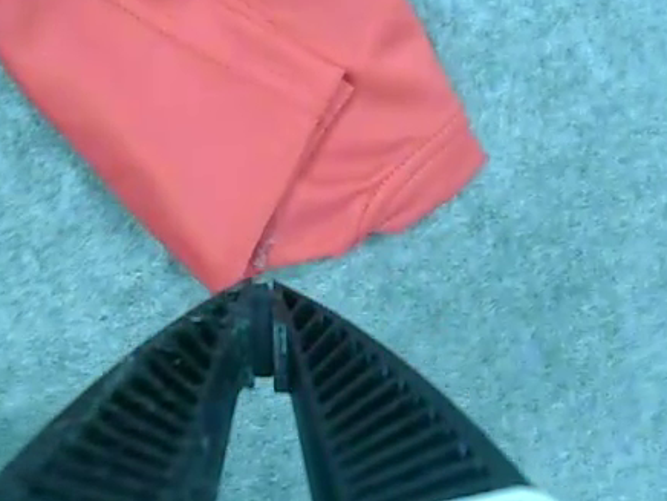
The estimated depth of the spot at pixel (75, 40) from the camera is 23.1 cm.
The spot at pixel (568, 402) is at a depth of 36.1 cm.
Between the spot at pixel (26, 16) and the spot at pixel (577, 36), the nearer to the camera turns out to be the spot at pixel (26, 16).
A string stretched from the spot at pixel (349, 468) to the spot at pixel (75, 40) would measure 19.3 cm.
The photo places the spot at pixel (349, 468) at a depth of 9.1 cm.
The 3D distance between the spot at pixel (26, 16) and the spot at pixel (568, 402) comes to 30.1 cm.
